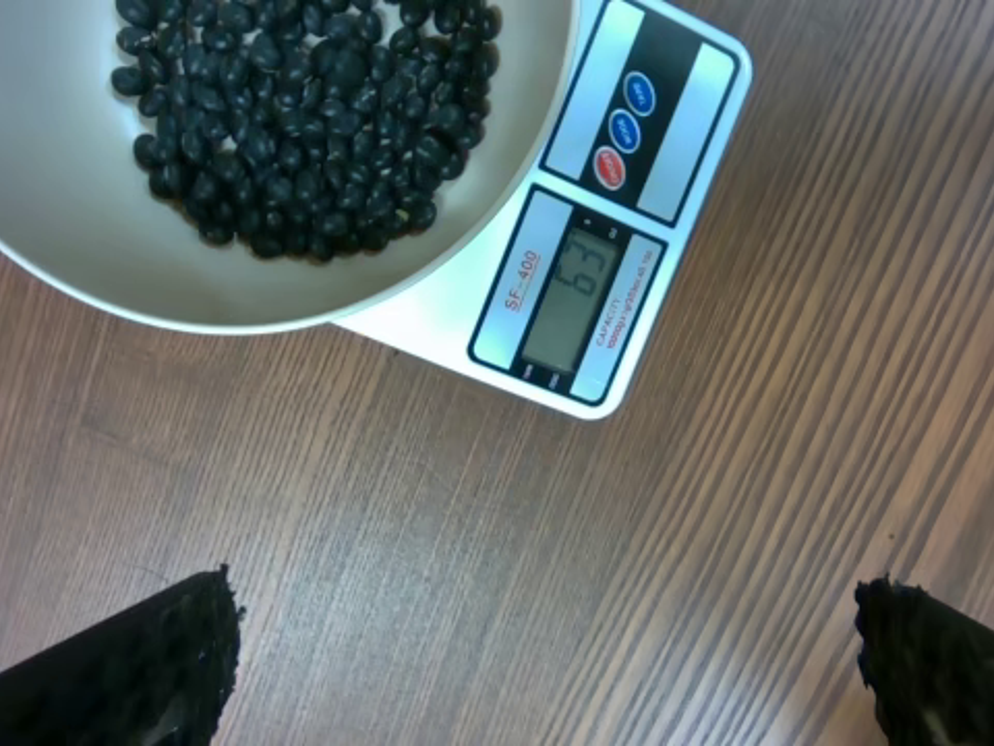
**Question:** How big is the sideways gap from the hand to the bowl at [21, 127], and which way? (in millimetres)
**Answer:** 150 millimetres left

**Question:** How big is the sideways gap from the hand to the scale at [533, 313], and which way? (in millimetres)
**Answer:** 12 millimetres left

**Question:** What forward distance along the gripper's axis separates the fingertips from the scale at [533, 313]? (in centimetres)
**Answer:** 16.4 centimetres

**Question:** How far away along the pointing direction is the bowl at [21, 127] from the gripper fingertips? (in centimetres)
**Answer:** 12.4 centimetres

